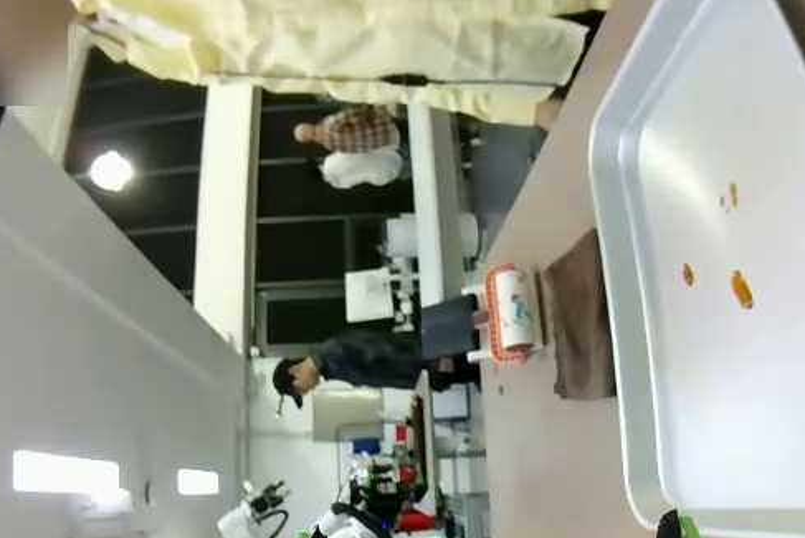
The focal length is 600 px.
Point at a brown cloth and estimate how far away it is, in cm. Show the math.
Pixel: (574, 283)
Edges: (571, 249), (586, 399)
Apparent size = sqrt((586 - 571)**2 + (399 - 249)**2) = 151 px
Actual size ~ 15.9 cm
Distance = focal length * actual size / apparent size = 600 * 15.9 / 151 = 63.2 cm
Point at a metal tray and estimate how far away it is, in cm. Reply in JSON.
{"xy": [762, 424], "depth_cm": 30.8}
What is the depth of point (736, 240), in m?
0.33
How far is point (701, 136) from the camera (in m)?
0.35
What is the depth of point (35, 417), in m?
2.36
